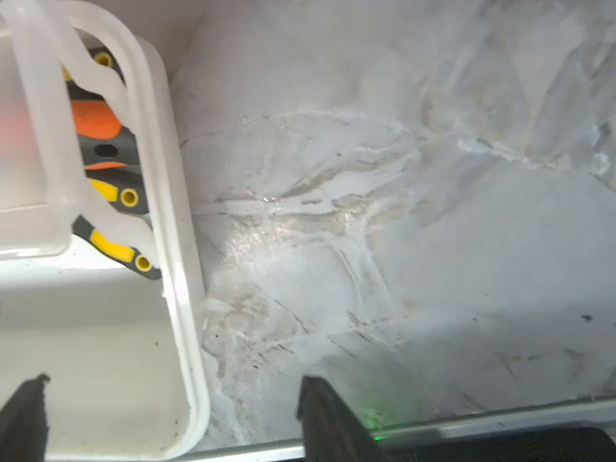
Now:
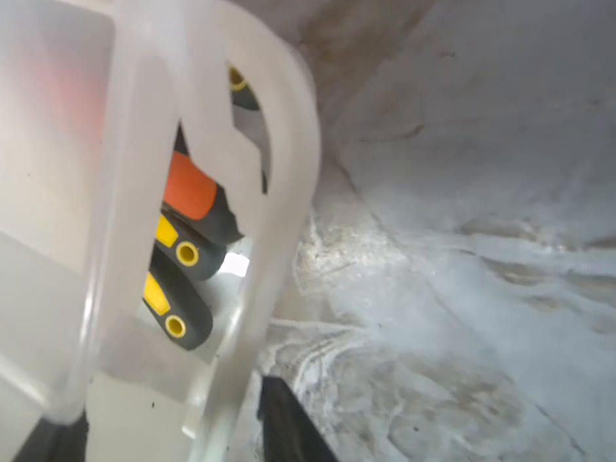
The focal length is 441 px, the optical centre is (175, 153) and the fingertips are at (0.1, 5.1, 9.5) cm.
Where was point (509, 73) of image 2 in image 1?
[224, 105]
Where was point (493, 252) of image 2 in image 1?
[235, 211]
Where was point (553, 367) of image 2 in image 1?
[276, 273]
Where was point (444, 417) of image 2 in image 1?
[230, 322]
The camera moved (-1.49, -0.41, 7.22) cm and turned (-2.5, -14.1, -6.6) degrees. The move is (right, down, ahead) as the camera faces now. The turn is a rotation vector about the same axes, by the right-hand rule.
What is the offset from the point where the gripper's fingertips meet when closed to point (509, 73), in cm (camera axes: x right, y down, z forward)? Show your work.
In image 1: (224, 105)
Lens distortion: small
Without the rotation = (224, 105) rotated by (2.5, 14.1, 6.6) degrees = (347, 95)
Parallax in x = 347 - 509 = -162 px
Pixels from centre = 347 - 175 = 172 px
Depth = (focal length · move right - pixels from centre · move ahead) / parallax = (441 · (-1.49) - 172 · 7.22) / (-162) = (-657.09 - 1241.84) / (-162) = -1898.93 / (-162) = 11.7 cm
Right of the camera = (x - centre x) · depth / focal length = (509 - 175) · 11.7 / 441 = 8.9 cm
Down from the camera = (y - centre y) · depth / focal length = (73 - 153) · 11.7 / 441 = -2.1 cm
Offset = (right, down, depth) - fingertips = (8.9, -2.1, 11.7) - (0.1, 5.1, 9.5) = (8.8, -7.2, 2.2) cm
Between the fingers? no
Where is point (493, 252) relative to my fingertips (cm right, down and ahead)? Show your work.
In image 1: (235, 211)
Lens distortion: small
Without the rotation = (235, 211) rotated by (2.5, 14.1, 6.6) degrees = (344, 208)
Parallax in x = 344 - 493 = -149 px
Pixels from centre = 344 - 175 = 169 px
Depth = (focal length · move right - pixels from centre · move ahead) / parallax = (441 · (-1.49) - 169 · 7.22) / (-149) = (-657.09 - 1220.18) / (-149) = -1877.27 / (-149) = 12.6 cm
Right of the camera = (x - centre x) · depth / focal length = (493 - 175) · 12.6 / 441 = 9.1 cm
Down from the camera = (y - centre y) · depth / focal length = (252 - 153) · 12.6 / 441 = 2.8 cm
Offset = (right, down, depth) - fingertips = (9.1, 2.8, 12.6) - (0.1, 5.1, 9.5) = (9.0, -2.3, 3.1) cm
Between the fingers? no
